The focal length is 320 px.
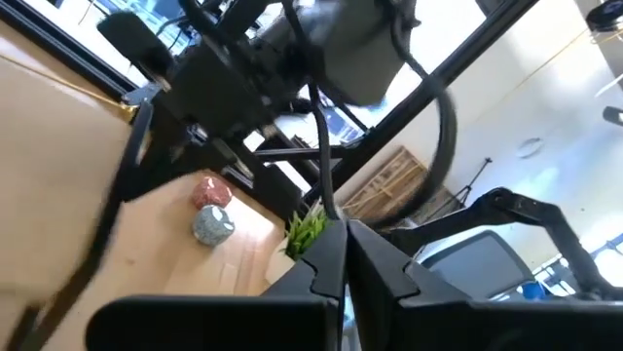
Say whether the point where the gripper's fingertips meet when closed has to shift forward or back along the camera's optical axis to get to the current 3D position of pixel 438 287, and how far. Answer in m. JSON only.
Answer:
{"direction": "back", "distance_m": 0.048}

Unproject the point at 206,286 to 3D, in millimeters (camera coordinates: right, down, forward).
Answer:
(-151, 150, 440)

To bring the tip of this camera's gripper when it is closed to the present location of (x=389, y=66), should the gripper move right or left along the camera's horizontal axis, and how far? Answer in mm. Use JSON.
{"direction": "right", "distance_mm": 39}

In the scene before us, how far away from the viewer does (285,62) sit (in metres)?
0.228

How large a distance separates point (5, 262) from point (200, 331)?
0.380 m

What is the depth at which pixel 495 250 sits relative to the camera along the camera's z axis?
1.696 metres

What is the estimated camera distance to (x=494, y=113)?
297.6 cm

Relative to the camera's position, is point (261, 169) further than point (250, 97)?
Yes

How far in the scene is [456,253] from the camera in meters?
1.880

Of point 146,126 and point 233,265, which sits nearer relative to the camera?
point 146,126

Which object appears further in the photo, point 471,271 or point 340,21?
point 471,271

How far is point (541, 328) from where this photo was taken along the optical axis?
3.5cm

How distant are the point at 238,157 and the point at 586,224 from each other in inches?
161.67

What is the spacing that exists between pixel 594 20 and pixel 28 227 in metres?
3.616

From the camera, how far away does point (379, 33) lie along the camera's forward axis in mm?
193

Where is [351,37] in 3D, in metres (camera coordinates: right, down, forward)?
(0.022, -0.083, 0.185)

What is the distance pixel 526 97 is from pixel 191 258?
3341 mm

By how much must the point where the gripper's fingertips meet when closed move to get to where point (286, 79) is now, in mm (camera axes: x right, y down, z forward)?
(-31, -92, 123)

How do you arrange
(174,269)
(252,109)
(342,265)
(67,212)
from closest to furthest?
(342,265), (252,109), (67,212), (174,269)

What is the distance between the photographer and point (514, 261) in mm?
1554

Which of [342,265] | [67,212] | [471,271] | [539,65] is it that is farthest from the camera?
[539,65]

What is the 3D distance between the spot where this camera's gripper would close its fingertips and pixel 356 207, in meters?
3.699

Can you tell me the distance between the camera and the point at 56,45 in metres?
0.556

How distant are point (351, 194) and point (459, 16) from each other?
2.189m

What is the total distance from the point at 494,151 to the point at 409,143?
82.5 cm

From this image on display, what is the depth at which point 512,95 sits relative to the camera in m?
2.885

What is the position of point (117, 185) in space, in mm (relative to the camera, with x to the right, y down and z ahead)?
(-146, 5, 232)
